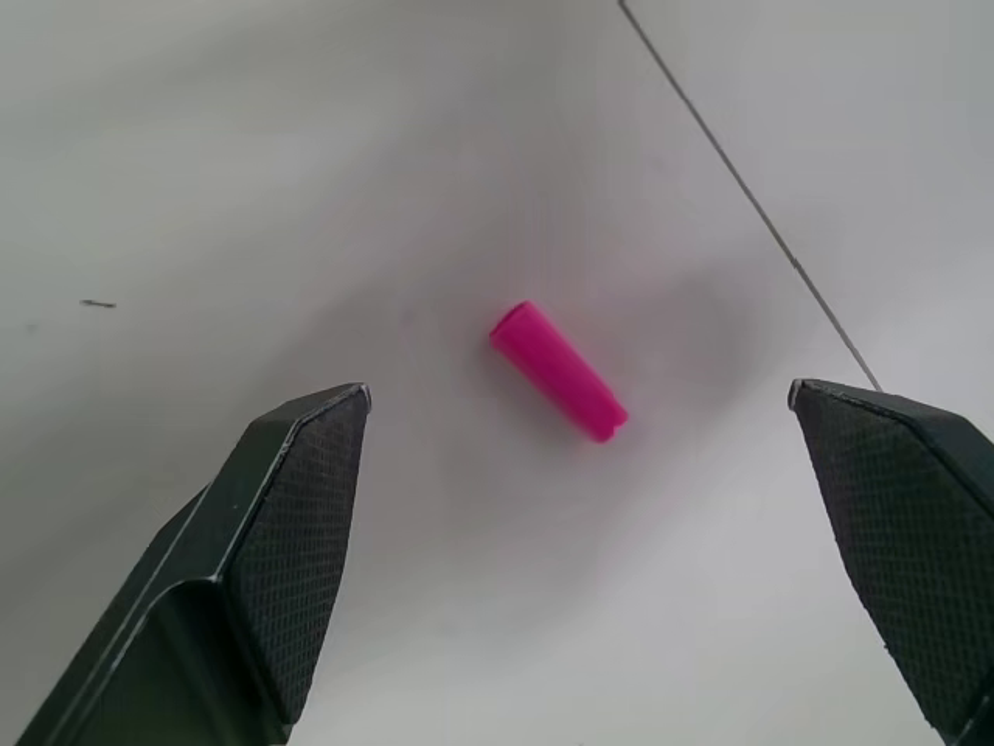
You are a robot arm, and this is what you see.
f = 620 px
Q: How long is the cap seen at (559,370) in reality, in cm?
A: 3.5 cm
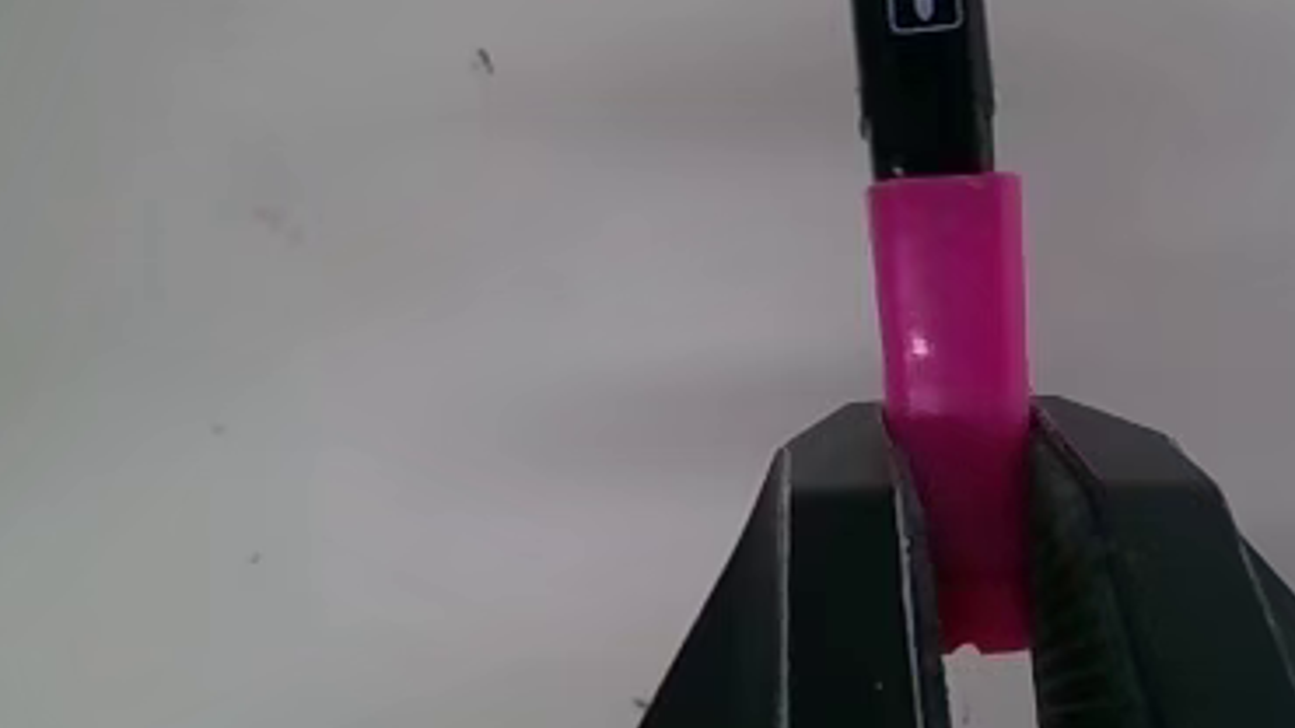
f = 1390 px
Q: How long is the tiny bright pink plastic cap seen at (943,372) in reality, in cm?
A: 3.2 cm
